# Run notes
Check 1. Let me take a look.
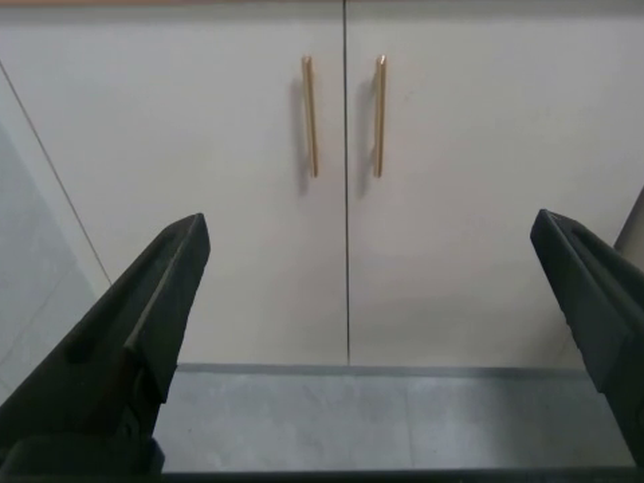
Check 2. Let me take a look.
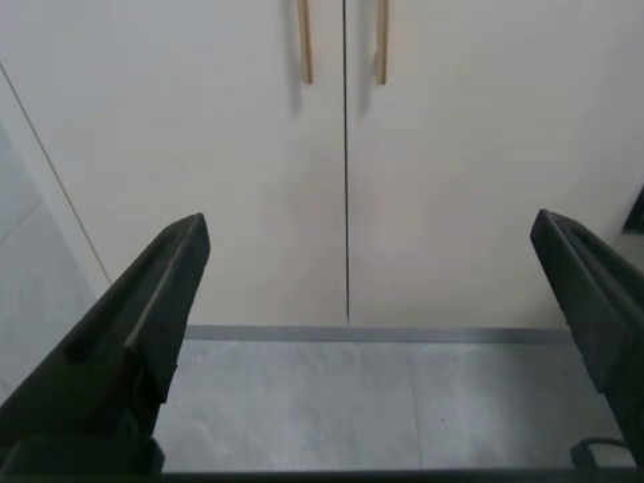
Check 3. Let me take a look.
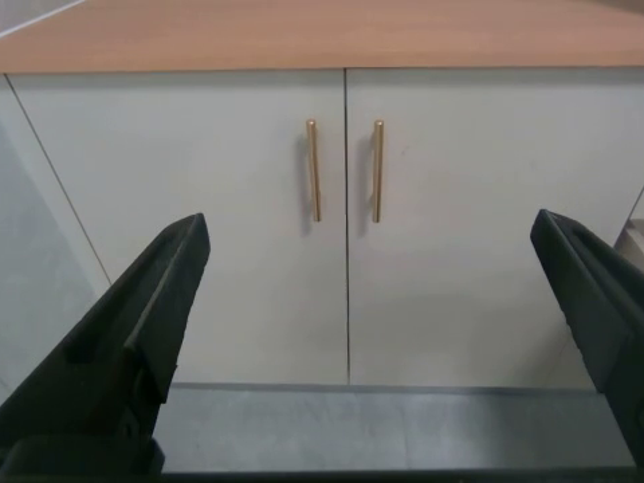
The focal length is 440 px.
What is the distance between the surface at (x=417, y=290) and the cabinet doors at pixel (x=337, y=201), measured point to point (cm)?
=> Around 19.4 cm.
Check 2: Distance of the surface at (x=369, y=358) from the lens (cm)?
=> 77.5 cm.
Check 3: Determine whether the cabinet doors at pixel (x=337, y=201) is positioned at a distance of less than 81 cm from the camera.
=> yep
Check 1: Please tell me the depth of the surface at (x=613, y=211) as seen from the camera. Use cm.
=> Depth: 51.6 cm.
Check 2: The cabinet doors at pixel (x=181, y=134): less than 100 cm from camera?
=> yep
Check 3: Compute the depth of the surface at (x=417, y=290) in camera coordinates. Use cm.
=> About 63.0 cm.
